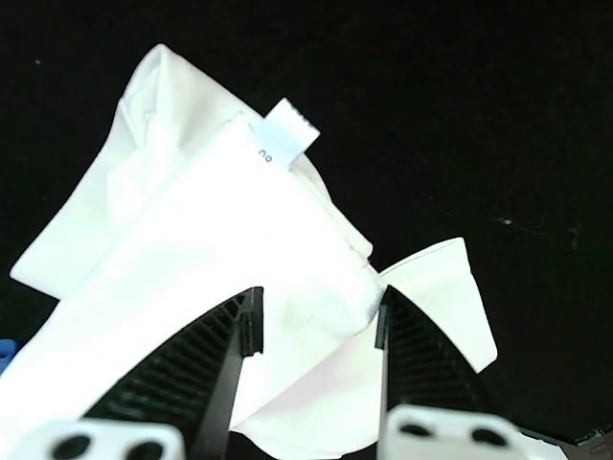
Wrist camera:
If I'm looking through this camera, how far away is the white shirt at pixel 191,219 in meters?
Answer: 0.163 metres
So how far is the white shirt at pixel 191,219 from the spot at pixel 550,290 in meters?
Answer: 0.182 metres
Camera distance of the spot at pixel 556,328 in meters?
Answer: 0.232 metres
